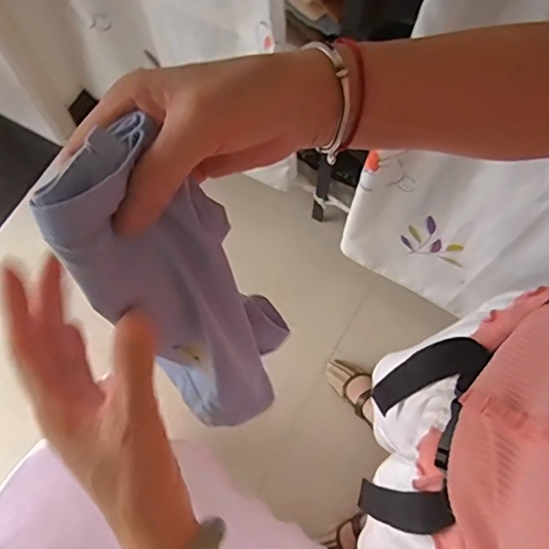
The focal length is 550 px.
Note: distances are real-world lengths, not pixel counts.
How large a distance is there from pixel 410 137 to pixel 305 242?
3.760ft

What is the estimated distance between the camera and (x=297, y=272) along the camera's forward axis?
1.469m

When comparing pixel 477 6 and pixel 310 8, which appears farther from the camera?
pixel 310 8

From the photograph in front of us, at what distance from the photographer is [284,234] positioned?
4.822ft

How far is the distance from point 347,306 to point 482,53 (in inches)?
45.69

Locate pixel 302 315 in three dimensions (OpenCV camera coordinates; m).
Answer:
(0.072, 0.107, 1.455)

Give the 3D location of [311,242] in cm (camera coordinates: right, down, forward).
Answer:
(9.6, -8.5, 145.8)

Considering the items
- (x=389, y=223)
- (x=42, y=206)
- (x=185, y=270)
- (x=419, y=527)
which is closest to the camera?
(x=42, y=206)

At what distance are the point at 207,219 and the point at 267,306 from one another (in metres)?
0.119

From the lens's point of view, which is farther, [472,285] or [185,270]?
[472,285]

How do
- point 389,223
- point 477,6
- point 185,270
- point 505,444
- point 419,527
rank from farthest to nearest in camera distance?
point 389,223, point 477,6, point 419,527, point 505,444, point 185,270

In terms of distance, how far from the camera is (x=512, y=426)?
0.325 meters

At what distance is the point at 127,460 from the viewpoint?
26.9cm

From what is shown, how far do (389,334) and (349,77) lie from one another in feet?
3.877

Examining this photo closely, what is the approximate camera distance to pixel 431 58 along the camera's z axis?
0.971 feet

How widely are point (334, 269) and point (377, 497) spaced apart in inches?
36.39

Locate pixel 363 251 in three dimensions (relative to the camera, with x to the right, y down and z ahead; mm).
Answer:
(204, -52, 1270)

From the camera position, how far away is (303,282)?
4.797 ft

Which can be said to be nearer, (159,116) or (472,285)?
(159,116)

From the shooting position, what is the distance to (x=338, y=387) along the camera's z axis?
1.326m

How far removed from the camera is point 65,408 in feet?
0.939

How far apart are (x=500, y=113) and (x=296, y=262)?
1.159 metres

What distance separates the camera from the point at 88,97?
1.502 m
